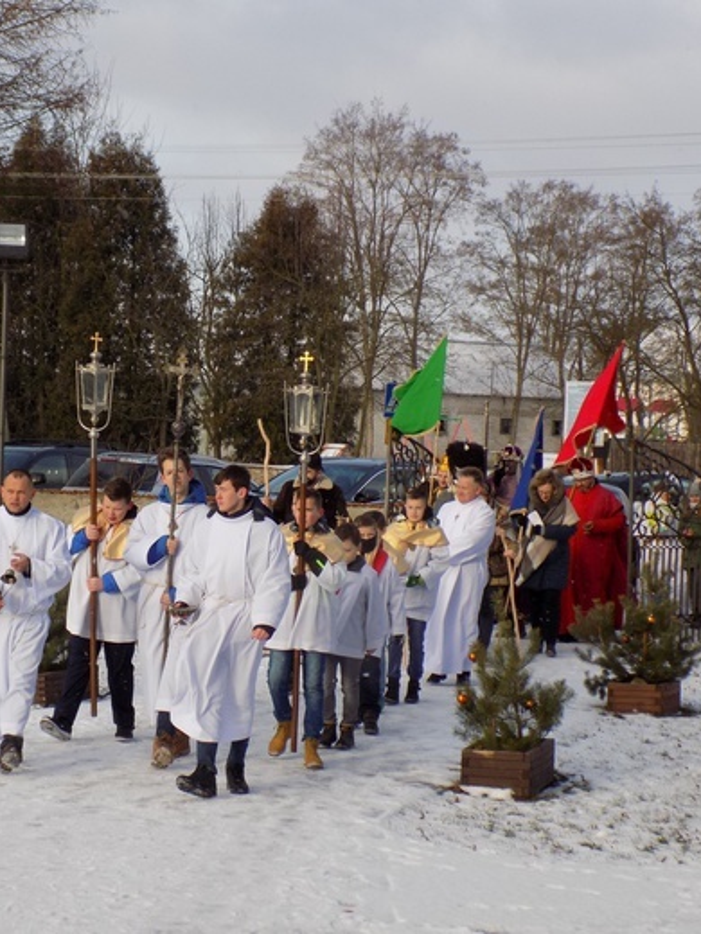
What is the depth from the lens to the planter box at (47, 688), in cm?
1211.7
